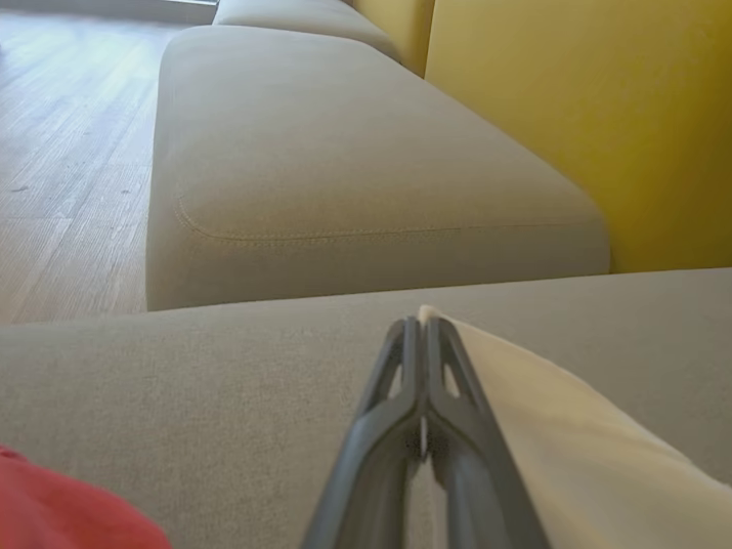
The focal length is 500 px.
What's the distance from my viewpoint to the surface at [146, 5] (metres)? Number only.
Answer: 3.24
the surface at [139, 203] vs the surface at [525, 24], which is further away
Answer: surface at [139, 203]
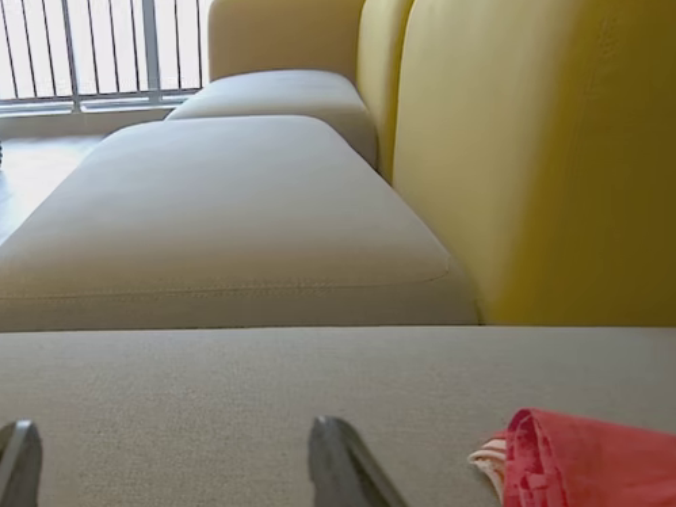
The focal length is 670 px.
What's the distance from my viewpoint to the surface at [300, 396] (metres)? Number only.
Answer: 0.38
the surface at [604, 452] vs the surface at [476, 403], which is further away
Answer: surface at [476, 403]
